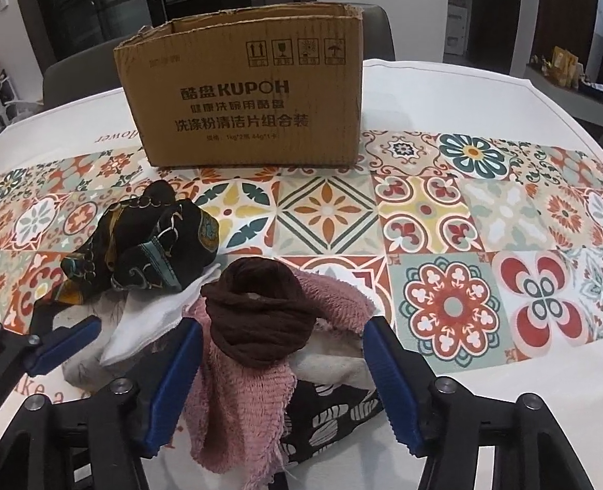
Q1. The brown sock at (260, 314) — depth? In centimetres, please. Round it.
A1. 10

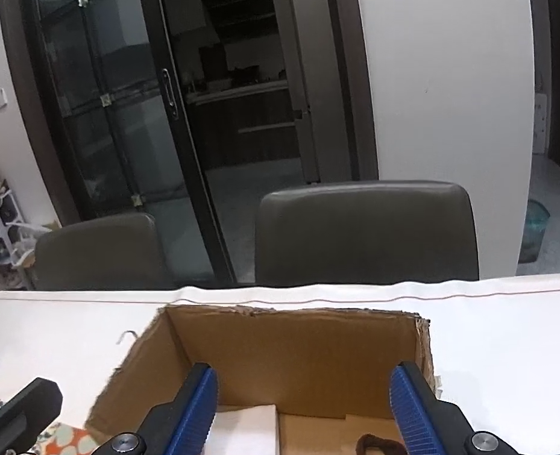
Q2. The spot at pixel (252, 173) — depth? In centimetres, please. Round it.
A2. 337

